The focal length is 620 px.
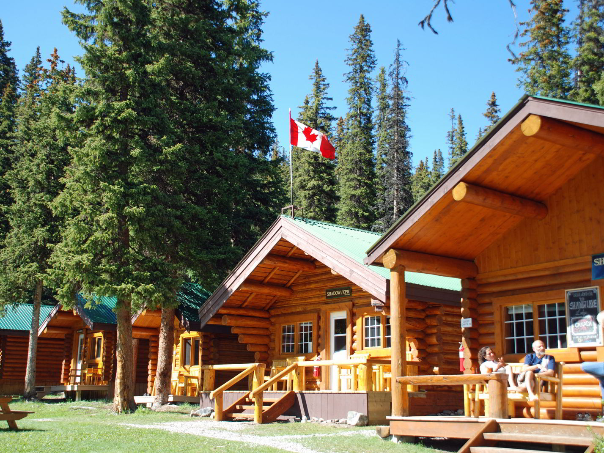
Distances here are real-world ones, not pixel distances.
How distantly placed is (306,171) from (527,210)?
30010 mm

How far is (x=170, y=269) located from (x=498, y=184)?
36.4 ft

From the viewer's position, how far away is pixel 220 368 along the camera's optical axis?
16.7 m

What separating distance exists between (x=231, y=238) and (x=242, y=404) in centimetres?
1127

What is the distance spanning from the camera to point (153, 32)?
76.8 feet

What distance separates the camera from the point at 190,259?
2104 cm

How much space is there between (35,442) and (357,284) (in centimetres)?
778

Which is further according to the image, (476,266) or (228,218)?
(228,218)

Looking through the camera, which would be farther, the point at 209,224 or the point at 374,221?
the point at 374,221

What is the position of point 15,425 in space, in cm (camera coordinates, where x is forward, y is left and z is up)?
(1278, 588, -409)

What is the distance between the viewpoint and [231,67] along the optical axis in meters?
26.1

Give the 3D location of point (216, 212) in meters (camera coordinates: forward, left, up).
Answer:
(22.00, 3.03, 0.48)

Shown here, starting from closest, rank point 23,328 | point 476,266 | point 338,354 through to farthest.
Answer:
point 476,266, point 338,354, point 23,328

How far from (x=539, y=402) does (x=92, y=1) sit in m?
17.8

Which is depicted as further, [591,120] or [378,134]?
[378,134]

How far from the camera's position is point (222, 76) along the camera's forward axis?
80.4 ft

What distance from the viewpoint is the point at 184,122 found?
2325 cm

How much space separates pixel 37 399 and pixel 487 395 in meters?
20.3

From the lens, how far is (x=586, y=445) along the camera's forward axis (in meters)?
7.75

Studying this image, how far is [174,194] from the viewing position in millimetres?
21935

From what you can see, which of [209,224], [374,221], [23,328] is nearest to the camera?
[209,224]

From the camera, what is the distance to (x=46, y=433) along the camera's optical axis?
39.3ft

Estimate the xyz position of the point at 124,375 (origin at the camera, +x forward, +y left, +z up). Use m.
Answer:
(17.85, 5.10, -4.28)
